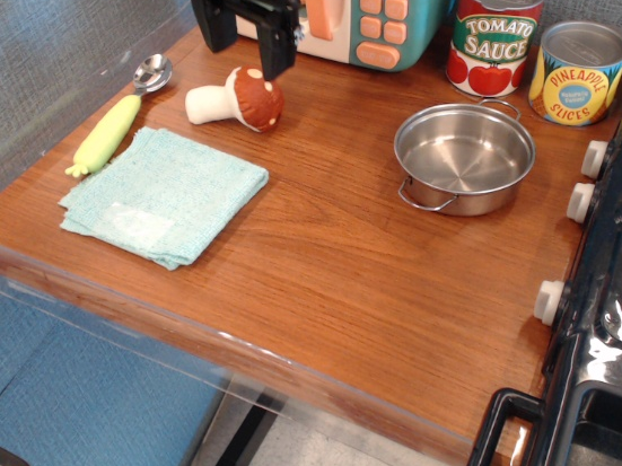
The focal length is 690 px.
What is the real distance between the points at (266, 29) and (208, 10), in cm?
6.5
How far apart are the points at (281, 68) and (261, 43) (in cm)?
3.2
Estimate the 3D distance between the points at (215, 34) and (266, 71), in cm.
5.7
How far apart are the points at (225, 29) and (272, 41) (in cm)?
7.3
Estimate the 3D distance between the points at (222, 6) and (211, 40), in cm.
3.2
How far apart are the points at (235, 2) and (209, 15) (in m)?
0.029
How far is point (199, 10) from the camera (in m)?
0.490
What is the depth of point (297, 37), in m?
0.461
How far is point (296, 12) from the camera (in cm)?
46.3
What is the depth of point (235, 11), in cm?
48.0
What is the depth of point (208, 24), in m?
0.497
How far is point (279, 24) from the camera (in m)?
0.454
